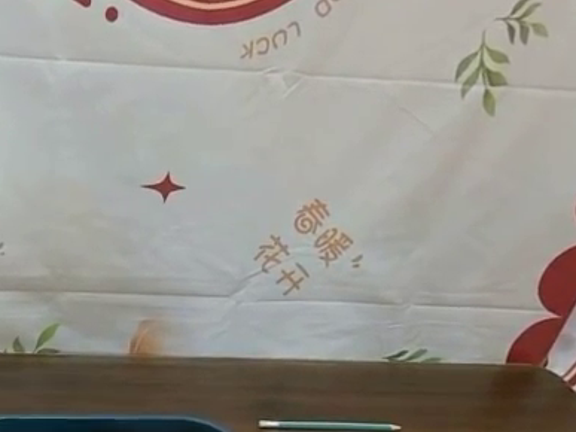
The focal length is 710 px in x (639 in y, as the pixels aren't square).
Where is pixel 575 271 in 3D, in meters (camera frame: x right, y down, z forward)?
(0.319, 0.076, 0.890)

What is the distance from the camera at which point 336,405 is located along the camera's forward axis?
2.494ft

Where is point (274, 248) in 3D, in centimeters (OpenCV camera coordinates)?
(-1.5, 3.8, 78.1)

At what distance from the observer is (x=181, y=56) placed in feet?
2.17

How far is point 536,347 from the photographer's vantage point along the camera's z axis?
0.93 m

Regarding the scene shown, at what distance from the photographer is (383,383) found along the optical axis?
831 mm

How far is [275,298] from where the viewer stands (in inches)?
31.77

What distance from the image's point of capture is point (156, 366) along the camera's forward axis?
2.511 ft

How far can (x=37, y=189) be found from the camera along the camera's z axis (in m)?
0.67

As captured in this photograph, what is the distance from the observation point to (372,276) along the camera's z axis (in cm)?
82.5

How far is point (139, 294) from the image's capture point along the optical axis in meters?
0.76

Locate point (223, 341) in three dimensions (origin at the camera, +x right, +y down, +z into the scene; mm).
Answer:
(-72, 159, 812)
